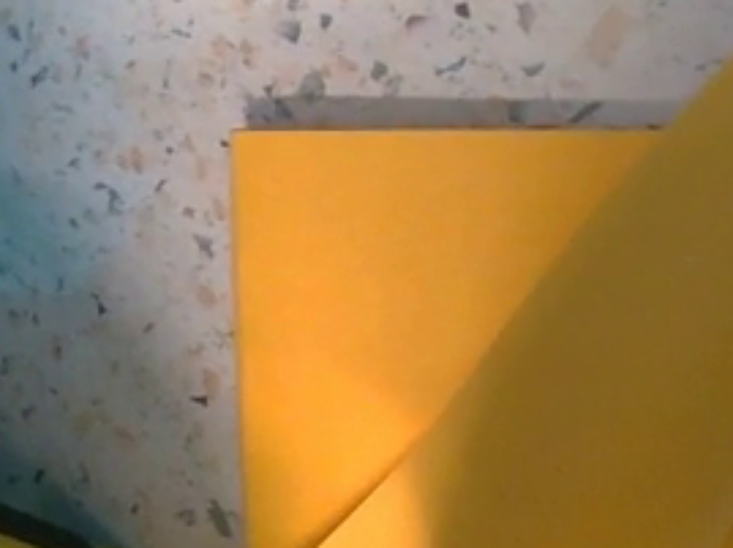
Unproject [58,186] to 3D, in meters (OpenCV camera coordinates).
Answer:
(-0.044, -0.012, 0.149)

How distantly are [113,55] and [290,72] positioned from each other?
30mm

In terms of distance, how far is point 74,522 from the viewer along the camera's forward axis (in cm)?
15.8

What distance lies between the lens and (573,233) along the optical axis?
0.107 m

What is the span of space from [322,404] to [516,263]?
31mm

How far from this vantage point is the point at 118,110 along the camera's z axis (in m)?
0.141

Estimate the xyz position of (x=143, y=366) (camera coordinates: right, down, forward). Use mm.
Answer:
(-31, 13, 145)

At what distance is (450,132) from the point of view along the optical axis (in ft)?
0.368

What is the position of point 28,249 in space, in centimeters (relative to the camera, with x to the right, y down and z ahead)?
(-5.0, -0.4, 15.5)

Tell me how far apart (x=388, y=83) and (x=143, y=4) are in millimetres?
39

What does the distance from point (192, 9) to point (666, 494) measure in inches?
3.09

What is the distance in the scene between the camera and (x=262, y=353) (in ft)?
0.430

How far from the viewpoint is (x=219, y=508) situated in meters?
0.140

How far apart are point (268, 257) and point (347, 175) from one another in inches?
0.61

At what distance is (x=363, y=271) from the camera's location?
0.397 feet

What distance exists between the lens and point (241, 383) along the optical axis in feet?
0.440

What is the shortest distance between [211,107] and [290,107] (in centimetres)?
1.2

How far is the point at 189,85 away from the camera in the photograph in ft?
0.437
